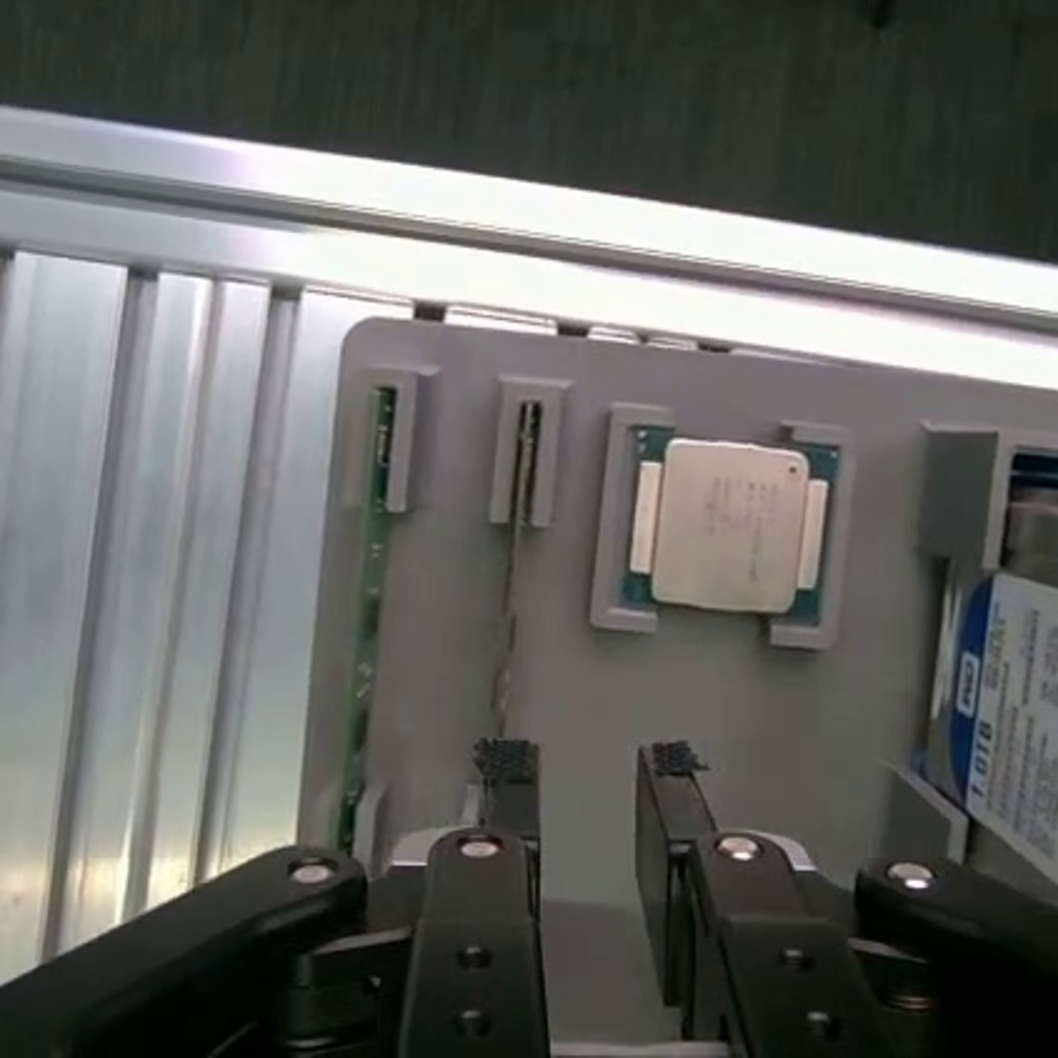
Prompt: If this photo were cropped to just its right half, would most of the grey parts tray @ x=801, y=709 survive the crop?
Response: yes

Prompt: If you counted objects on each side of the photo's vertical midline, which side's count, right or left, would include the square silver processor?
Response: right

